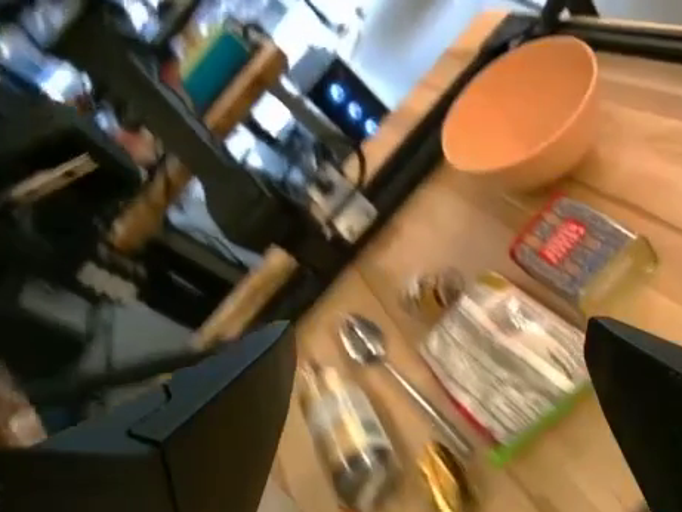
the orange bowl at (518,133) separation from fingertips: 15.9 inches
